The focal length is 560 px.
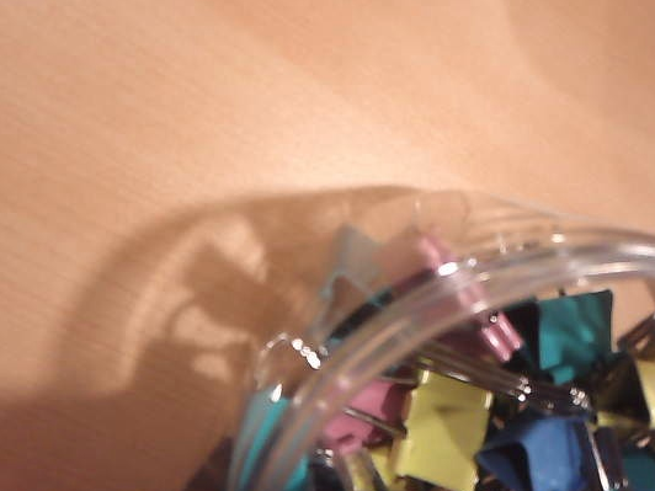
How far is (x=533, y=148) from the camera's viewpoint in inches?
6.12

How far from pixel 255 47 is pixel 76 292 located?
0.067m

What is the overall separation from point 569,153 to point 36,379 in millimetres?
147

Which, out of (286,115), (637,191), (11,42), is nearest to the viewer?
(11,42)

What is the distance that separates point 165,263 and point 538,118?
0.351ft

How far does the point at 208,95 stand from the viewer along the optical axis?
124 millimetres

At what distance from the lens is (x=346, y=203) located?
13.8 cm

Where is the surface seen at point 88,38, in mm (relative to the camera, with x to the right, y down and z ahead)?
(-49, -43, 115)

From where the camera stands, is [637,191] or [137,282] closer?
[137,282]

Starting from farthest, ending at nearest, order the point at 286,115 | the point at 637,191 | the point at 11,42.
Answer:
the point at 637,191, the point at 286,115, the point at 11,42

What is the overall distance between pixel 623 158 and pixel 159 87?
132 mm

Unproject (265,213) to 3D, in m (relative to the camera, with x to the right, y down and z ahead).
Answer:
(-0.015, -0.008, 0.131)

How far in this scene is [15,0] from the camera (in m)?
0.110

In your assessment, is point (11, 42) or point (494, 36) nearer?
point (11, 42)

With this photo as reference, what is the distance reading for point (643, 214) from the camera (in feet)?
0.561

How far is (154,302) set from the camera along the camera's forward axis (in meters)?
0.124

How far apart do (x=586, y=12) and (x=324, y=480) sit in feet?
0.472

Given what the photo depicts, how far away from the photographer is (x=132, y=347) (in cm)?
12.3

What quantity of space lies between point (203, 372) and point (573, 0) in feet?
0.459

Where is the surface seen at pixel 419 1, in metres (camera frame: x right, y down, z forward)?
(0.023, -0.061, 0.140)

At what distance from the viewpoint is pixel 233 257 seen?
0.424 ft

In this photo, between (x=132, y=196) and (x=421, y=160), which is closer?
(x=132, y=196)

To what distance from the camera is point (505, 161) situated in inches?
6.01
